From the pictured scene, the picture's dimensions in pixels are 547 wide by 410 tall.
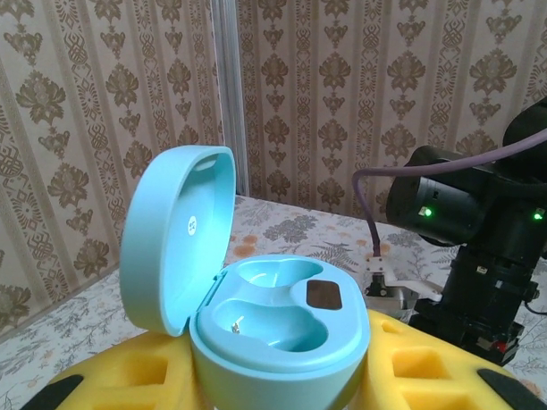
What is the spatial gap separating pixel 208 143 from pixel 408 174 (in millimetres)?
630

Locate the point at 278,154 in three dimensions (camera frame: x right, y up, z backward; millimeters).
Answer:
(12, 124, -862)

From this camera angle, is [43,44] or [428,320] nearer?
[428,320]

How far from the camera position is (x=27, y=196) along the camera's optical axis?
1.637 feet

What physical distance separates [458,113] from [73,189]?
2.239ft

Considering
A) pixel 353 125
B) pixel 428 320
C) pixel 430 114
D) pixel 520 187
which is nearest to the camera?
pixel 520 187

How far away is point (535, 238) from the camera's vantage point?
0.27 meters

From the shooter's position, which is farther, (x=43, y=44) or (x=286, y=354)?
(x=43, y=44)

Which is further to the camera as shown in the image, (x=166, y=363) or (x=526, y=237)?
(x=526, y=237)

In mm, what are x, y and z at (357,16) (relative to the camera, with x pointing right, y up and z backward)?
(160, 357, -655)

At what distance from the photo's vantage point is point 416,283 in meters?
0.33

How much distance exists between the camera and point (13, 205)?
0.49 metres

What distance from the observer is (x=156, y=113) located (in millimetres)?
683

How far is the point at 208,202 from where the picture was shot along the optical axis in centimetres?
10.2

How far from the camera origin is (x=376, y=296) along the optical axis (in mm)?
343

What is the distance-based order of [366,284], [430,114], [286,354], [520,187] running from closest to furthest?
1. [286,354]
2. [520,187]
3. [366,284]
4. [430,114]

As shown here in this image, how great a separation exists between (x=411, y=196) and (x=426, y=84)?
18.17 inches

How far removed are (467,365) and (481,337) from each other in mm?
247

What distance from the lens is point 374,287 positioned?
344 mm

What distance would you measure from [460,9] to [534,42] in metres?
0.13

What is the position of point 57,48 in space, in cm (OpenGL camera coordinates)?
(-31.5, 22.8, -50.2)

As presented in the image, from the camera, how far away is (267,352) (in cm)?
6.3

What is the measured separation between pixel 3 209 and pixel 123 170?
203 millimetres
